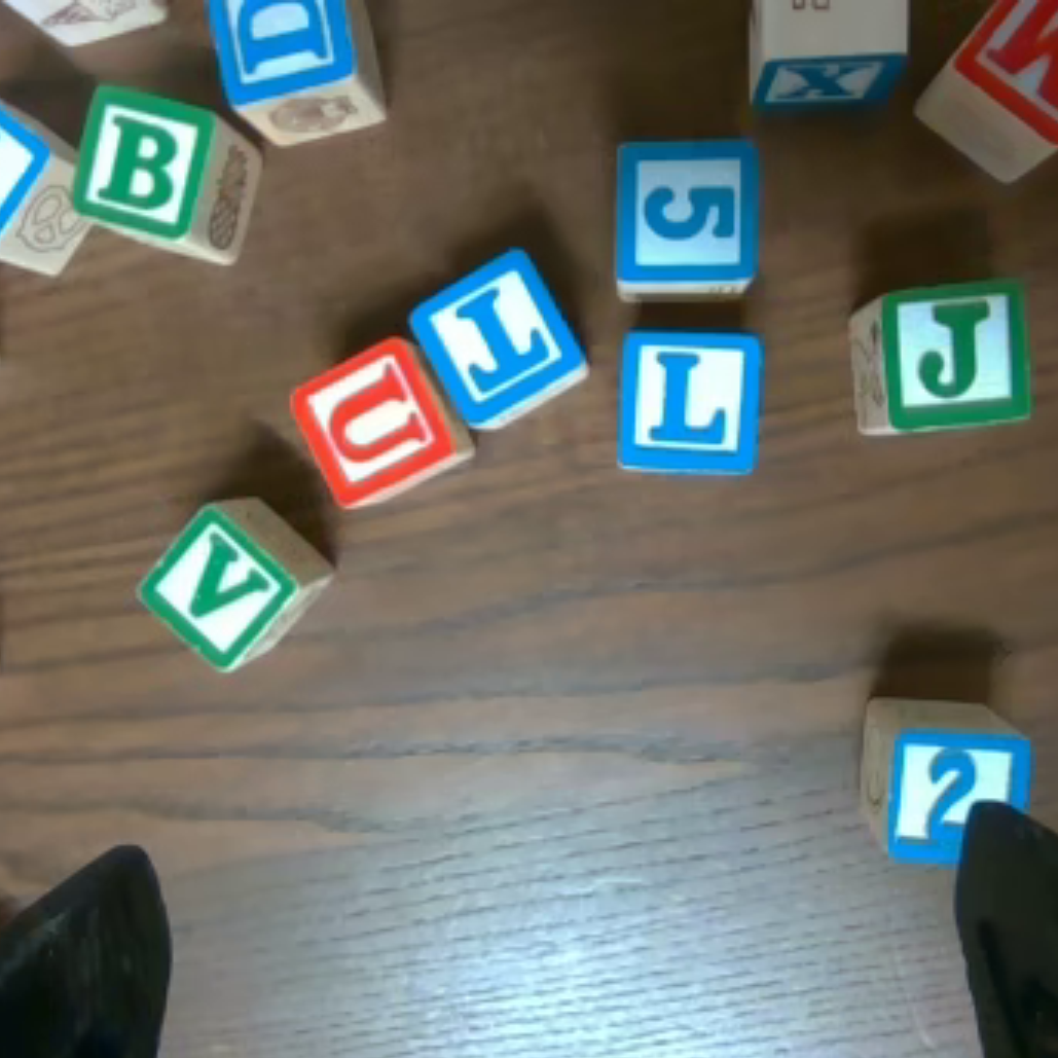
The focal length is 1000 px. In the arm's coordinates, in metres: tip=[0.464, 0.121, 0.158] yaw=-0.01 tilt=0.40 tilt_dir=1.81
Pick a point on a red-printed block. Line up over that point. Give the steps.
Red-printed block: at (380, 430)
Going straight down, the gripper lands at: (602, 662)
Offset right in the picture: about -0.049 m
Offset up in the picture: about 0.057 m
Picture right, in the arm's axes = (cos(yaw), sin(yaw)) = (cos(-0.01), sin(-0.01)) = (1.000, -0.010)
Picture up, in the arm's axes = (-sin(yaw), cos(yaw)) = (0.010, 1.000)
Move = offset right * picture right + offset up * picture up = -0.049 * (1.000, -0.010) + 0.057 * (0.010, 1.000) = (-0.048, 0.057) m
Target = tip + move = (0.464, 0.121) + (-0.048, 0.057) = (0.416, 0.178) m
Distance to move = sqrt((-0.048)^2 + 0.057^2) = 0.075 m
Lined up already (within 0.02 m)? 0.075 >= 0.02, so no
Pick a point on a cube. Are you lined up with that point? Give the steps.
Cube: at (936, 337)
Going straight down, the gripper lands at: (602, 662)
Offset right in the picture: about 0.072 m
Offset up in the picture: about 0.076 m
Picture right, in the arm's axes = (cos(yaw), sin(yaw)) = (cos(-0.01), sin(-0.01)) = (1.000, -0.010)
Picture up, in the arm's axes = (-sin(yaw), cos(yaw)) = (0.010, 1.000)
Move = offset right * picture right + offset up * picture up = 0.072 * (1.000, -0.010) + 0.076 * (0.010, 1.000) = (0.073, 0.075) m
Target = tip + move = (0.464, 0.121) + (0.073, 0.075) = (0.537, 0.196) m
Distance to move = sqrt(0.073^2 + 0.075^2) = 0.105 m
Lined up (within 0.02 m)? 0.105 >= 0.02, so no
